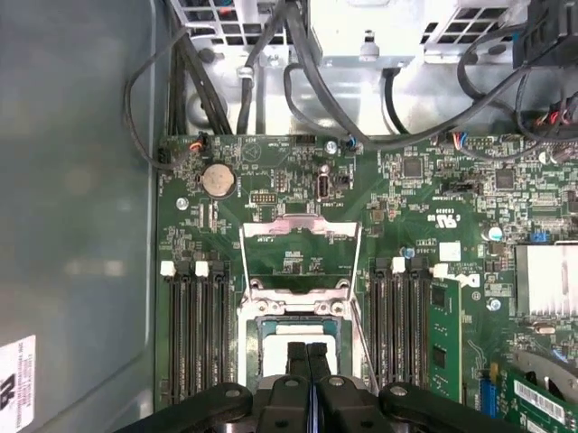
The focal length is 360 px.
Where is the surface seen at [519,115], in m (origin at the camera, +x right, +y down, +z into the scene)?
(0.144, -0.065, 0.219)

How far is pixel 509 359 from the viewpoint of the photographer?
218 millimetres

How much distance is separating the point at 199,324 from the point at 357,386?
5.35 inches

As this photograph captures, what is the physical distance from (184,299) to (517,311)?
0.207 metres

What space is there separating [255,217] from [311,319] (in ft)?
0.234

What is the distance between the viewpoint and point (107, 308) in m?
0.173

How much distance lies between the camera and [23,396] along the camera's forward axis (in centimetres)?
11.9

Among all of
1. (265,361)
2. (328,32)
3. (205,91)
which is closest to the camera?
(328,32)

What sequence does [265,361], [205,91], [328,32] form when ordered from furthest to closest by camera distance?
[205,91]
[265,361]
[328,32]

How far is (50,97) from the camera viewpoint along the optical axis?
0.431 feet

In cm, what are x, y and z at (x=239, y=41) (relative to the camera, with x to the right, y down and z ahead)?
(-3.1, -11.7, 23.4)

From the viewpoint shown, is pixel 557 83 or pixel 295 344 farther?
pixel 557 83

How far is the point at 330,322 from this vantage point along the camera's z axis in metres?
0.216

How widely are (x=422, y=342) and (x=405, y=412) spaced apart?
0.127 meters

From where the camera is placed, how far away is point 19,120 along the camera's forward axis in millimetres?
116

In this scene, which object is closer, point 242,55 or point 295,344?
point 295,344

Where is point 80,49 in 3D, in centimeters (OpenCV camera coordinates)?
(-8.7, -7.3, 15.0)

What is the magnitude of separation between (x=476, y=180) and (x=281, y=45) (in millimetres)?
154

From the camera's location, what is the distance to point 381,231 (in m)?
0.224

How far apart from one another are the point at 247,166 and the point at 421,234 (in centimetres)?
11.8

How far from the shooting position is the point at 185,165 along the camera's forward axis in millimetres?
229

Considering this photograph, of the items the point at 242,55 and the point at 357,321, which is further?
the point at 242,55

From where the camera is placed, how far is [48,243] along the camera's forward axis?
131 millimetres
